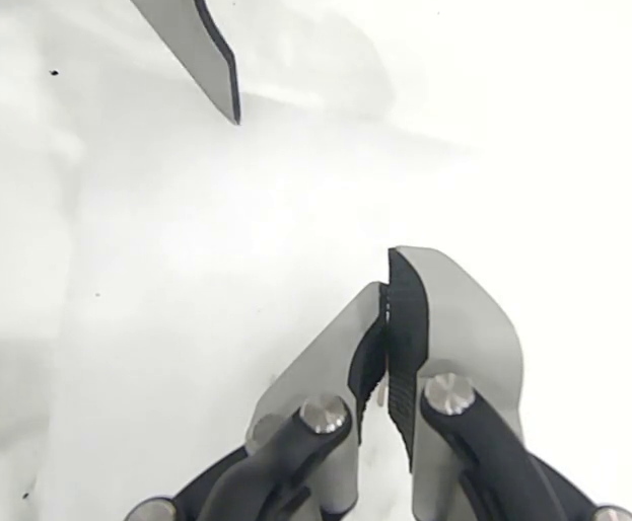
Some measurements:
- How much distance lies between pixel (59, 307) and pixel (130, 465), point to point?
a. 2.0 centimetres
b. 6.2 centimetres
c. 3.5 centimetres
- b
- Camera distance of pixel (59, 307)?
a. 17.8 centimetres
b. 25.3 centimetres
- a
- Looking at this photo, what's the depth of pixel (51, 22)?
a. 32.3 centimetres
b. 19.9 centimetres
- b
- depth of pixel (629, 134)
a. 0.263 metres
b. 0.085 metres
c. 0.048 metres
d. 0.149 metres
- a
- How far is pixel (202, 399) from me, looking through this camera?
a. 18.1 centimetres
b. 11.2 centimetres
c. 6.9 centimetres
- a
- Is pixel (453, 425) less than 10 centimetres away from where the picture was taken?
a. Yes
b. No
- a
